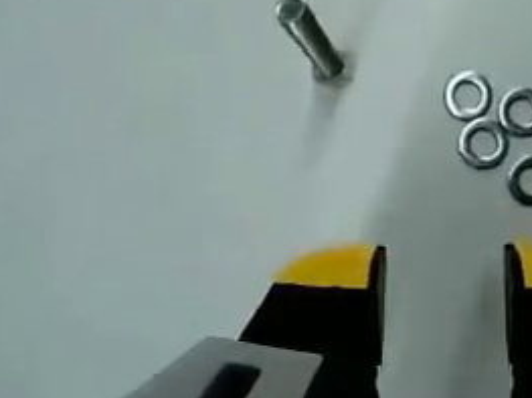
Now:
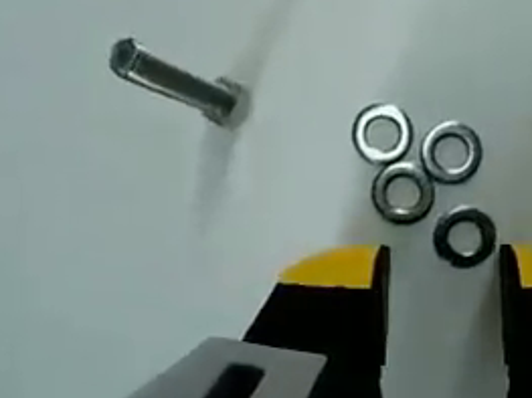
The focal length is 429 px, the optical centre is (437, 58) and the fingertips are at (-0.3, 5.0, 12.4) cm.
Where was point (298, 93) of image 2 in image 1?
[396, 62]
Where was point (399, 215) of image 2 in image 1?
[480, 161]
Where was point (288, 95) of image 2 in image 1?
[383, 67]
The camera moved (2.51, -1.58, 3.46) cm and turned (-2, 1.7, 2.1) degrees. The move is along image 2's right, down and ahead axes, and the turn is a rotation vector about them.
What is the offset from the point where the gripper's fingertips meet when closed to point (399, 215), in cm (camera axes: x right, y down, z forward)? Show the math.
Match in image 1: (480, 161)
Lens distortion: small
Corrected for the turn = (480, 161) rotated by (2, -1.7, -2.1) degrees = (470, 144)
Disparity in x = 470 - 399 = 71 px
Pixels from centre = 470 - 437 = 33 px
Depth = (focal length * move right - pixels from centre * move ahead) / disparity = (429 * 2.51 - 33 * 3.46) / 71 = (1076.79 - 114.18) / 71 = 962.61 / 71 = 13.6 cm
Right of the camera ≈ -1.3 cm
Down from the camera ≈ 5.2 cm
From the fingertips = (right, down, depth) - fingertips = (-1.3, 5.2, 13.6) - (-0.3, 5.0, 12.4) = (-1.0, 0.2, 1.2) cm
Would the fingertips close on that exact spot? maybe
